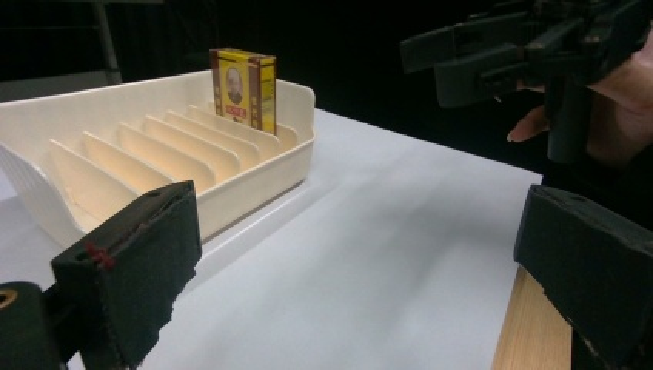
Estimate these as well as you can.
between the cream slotted tray seen at (254, 185) and the spot at (368, 329) which is further from camera

cream slotted tray seen at (254, 185)

If I drew a straight line from the spot at (495, 319) to the cream slotted tray seen at (254, 185), how long would it be in millimetres? Leave out the unit.

204

Distance of the spot at (510, 318) from the lens in millimetres? Leave out the unit.

232

